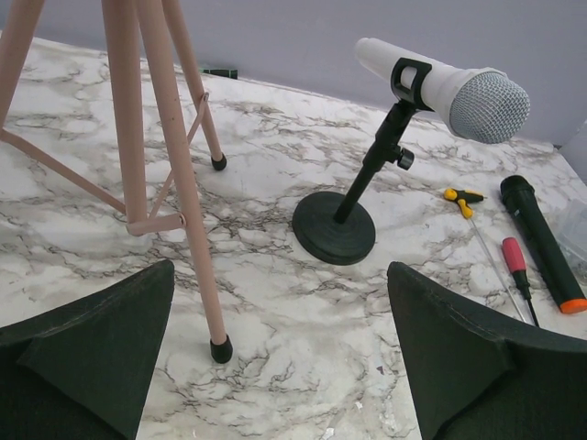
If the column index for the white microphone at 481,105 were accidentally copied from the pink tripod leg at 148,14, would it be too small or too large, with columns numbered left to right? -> too small
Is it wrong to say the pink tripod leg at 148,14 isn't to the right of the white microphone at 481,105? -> no
